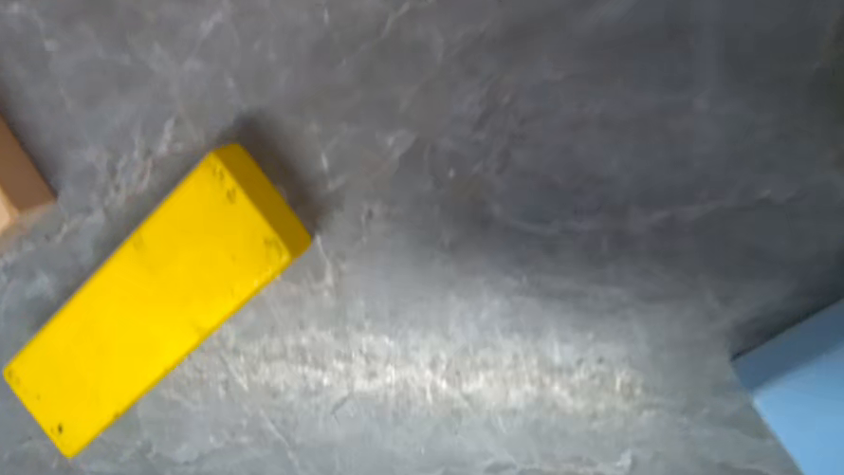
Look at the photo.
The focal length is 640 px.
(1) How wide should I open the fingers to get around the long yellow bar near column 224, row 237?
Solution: About 1.1 in.
